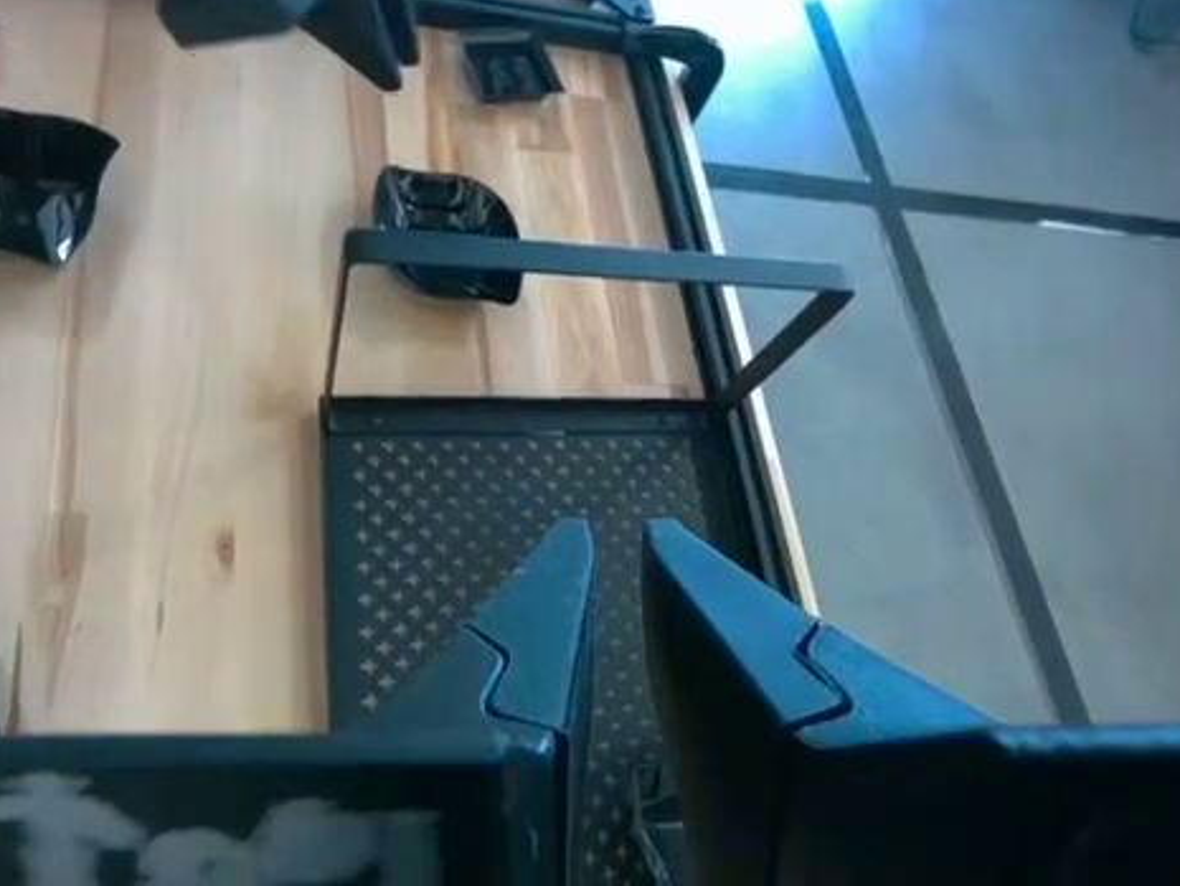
Question: Ignore everything else; how wide is the square mini plate at x=513, y=74? In centimetres, please. A rough figure will do. Number only.
Answer: 6

Question: Estimate how far from the lens the square mini plate at x=513, y=74 is. In centimetres, please. A rough figure will do. Number only.
Answer: 57

